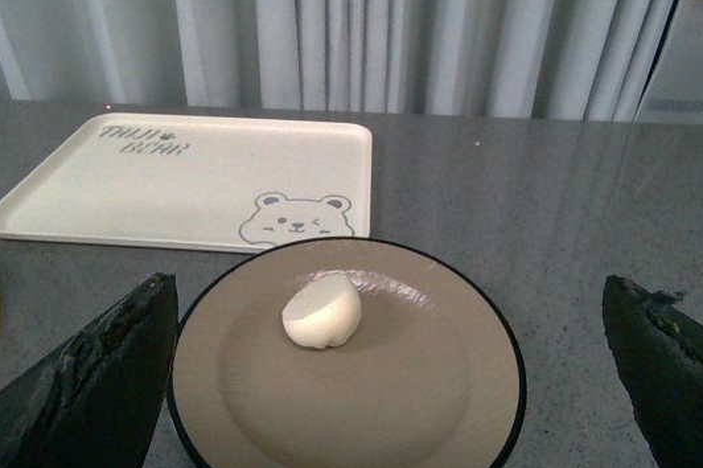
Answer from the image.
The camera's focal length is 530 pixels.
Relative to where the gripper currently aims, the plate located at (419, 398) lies 5 centimetres right and 23 centimetres down.
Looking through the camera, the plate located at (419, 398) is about 34 centimetres away.
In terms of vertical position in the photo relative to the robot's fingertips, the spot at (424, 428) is further down.
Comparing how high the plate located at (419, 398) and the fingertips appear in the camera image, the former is lower.
